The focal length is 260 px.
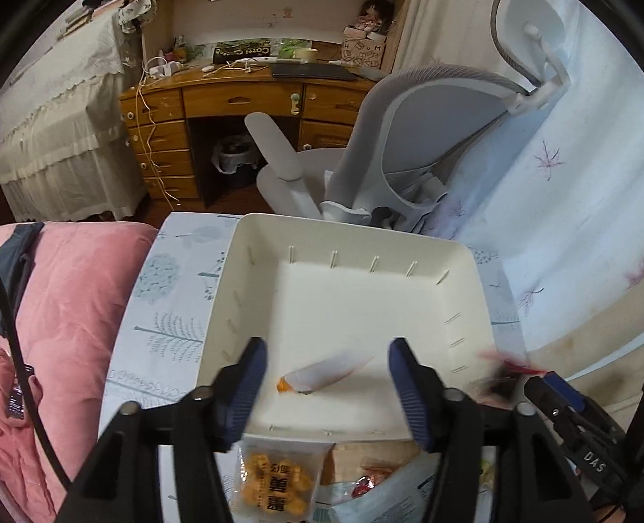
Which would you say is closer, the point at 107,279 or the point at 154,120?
the point at 107,279

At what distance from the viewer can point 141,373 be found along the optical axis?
25.3 centimetres

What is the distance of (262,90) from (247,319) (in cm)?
86.2

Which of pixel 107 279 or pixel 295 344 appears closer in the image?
pixel 295 344

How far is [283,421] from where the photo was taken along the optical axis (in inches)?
9.85

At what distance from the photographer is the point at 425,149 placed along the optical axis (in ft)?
1.606

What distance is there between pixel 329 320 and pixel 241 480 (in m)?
0.224

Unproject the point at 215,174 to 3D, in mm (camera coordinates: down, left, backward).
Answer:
(-485, 582, -1300)

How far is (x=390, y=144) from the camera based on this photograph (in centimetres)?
39.4

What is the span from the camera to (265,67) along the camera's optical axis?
0.798 metres

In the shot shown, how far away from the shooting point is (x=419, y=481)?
17.6 cm

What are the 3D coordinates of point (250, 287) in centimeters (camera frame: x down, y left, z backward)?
(3.4, 9.5, -34.1)

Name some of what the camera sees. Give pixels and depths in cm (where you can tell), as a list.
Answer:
- grey office chair (416, 134): 40.2 cm
- pink blanket (67, 308)
- wooden desk (224, 100): 81.9 cm
- white tray (471, 296): 30.4 cm

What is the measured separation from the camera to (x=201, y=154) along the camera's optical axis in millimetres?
1103

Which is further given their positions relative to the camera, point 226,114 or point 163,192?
point 163,192

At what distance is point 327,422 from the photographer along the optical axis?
0.255 m

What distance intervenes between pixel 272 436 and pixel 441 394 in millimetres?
171

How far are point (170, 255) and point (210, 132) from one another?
42.23 inches
